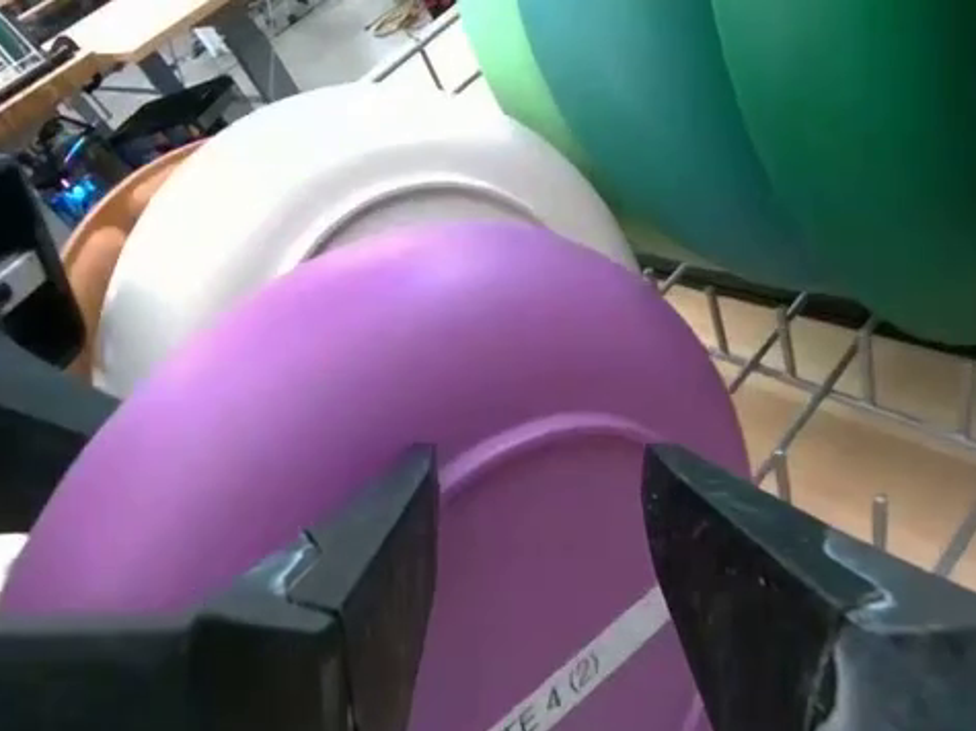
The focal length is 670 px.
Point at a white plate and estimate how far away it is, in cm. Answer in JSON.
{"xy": [358, 161], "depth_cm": 18.8}
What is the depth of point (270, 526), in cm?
10.0
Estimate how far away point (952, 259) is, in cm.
18.2
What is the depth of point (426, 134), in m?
0.200
